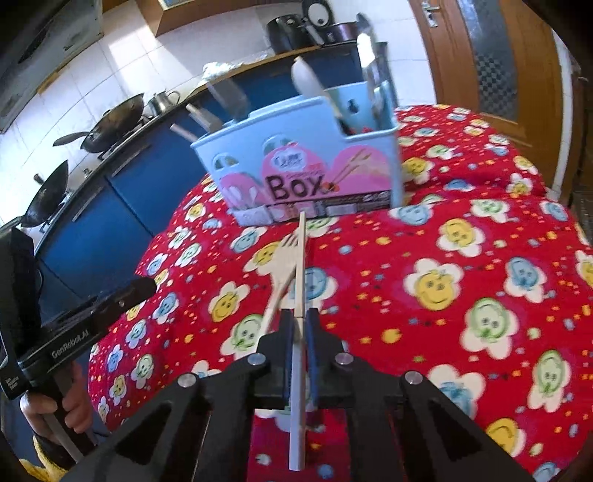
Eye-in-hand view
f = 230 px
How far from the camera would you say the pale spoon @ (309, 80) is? about 15.7 centimeters
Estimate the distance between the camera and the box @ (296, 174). about 18.5 centimeters
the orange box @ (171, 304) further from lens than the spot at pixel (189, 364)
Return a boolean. I don't see any orange box in this image.
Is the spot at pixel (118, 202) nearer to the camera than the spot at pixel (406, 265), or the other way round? the spot at pixel (406, 265)
